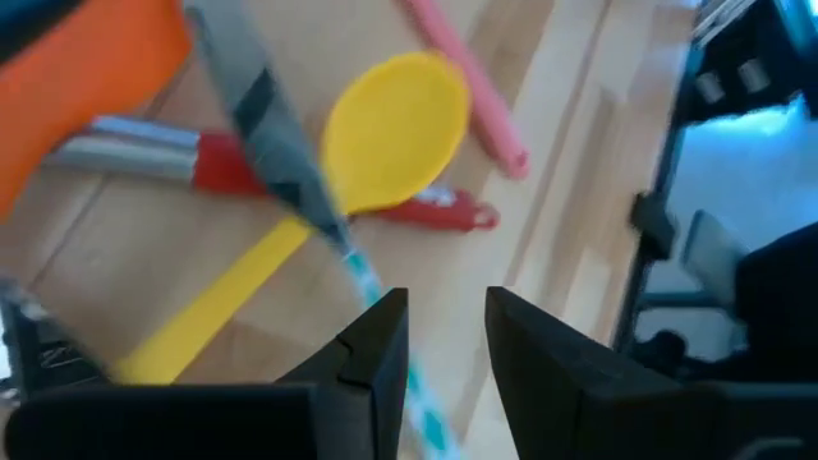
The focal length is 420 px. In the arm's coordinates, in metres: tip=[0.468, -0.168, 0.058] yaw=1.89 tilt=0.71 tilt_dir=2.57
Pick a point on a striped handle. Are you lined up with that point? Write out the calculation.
Striped handle: at (428, 415)
Spot straight below the gripper: (344, 292)
Error right in the picture ≈ 0.033 m
Error up in the picture ≈ -0.051 m
Picture right, in the arm's axes = (cos(yaw), sin(yaw)) = (cos(1.89), sin(1.89)) = (-0.314, 0.949)
Picture up, in the arm's axes = (-sin(yaw), cos(yaw)) = (-0.949, -0.314)
Move = error right · picture right + error up · picture up = 0.033 · (-0.314, 0.949) + (-0.051) · (-0.949, -0.314) = (0.038, 0.047) m
Goal = tip + move = (0.468, -0.168) + (0.038, 0.047) = (0.506, -0.121) m
Length of the move = √(0.038² + 0.047²) = 0.060 m
Lined up (within 0.02 m)? 0.060 ≥ 0.02, so no
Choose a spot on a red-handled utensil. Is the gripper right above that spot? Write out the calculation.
Red-handled utensil: at (440, 210)
Spot straight below the gripper: (344, 292)
Error right in the picture ≈ 0.034 m
Error up in the picture ≈ 0.033 m
Picture right, in the arm's axes = (cos(yaw), sin(yaw)) = (cos(1.89), sin(1.89)) = (-0.314, 0.949)
Picture up, in the arm's axes = (-sin(yaw), cos(yaw)) = (-0.949, -0.314)
Move = error right · picture right + error up · picture up = 0.034 · (-0.314, 0.949) + 0.033 · (-0.949, -0.314) = (-0.042, 0.022) m
Goal = tip + move = (0.468, -0.168) + (-0.042, 0.022) = (0.426, -0.146) m
Length of the move = √((-0.042)² + 0.022²) = 0.047 m
Lined up (within 0.02 m)? 0.047 ≥ 0.02, so no
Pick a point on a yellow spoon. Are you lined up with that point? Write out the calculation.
Yellow spoon: at (389, 128)
Spot straight below the gripper: (344, 292)
Error right in the picture ≈ 0.001 m
Error up in the picture ≈ 0.058 m
Picture right, in the arm's axes = (cos(yaw), sin(yaw)) = (cos(1.89), sin(1.89)) = (-0.314, 0.949)
Picture up, in the arm's axes = (-sin(yaw), cos(yaw)) = (-0.949, -0.314)
Move = error right · picture right + error up · picture up = 0.001 · (-0.314, 0.949) + 0.058 · (-0.949, -0.314) = (-0.055, -0.017) m
Goal = tip + move = (0.468, -0.168) + (-0.055, -0.017) = (0.413, -0.185) m
Length of the move = √((-0.055)² + (-0.017)²) = 0.058 m
Lined up (within 0.02 m)? 0.058 ≥ 0.02, so no
